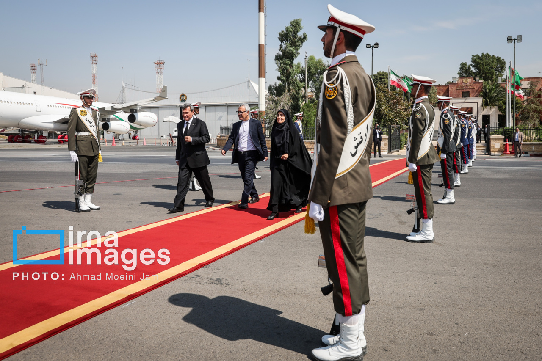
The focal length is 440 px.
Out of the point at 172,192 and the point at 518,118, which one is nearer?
the point at 172,192

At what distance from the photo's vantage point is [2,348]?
284 centimetres

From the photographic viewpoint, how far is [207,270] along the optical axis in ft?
14.9

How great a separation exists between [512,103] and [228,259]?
6244cm

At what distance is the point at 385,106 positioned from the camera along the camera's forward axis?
36844mm

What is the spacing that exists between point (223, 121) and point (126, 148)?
32.3 m

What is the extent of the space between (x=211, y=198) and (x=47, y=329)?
5.37 meters

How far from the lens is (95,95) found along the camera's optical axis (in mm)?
8391

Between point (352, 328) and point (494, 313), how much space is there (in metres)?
1.39

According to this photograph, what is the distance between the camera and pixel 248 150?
8.41 m

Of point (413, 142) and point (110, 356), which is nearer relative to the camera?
point (110, 356)

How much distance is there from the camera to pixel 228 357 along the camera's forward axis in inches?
109

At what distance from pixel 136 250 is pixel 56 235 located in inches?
63.3

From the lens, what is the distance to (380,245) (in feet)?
18.3

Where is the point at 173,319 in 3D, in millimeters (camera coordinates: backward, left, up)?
(-3354, 748, -1065)

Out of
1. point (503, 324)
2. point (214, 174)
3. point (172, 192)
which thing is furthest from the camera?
point (214, 174)

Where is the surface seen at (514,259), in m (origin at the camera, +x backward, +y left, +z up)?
(-4.94, -2.75, -0.89)

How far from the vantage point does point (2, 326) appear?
3.18 metres

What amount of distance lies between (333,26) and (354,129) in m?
0.70

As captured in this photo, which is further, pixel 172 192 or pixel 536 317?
pixel 172 192

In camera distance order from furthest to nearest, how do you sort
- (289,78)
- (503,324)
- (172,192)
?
(289,78) > (172,192) > (503,324)

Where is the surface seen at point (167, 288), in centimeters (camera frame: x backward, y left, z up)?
(-402, 95, -99)

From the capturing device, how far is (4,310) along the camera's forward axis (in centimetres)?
346
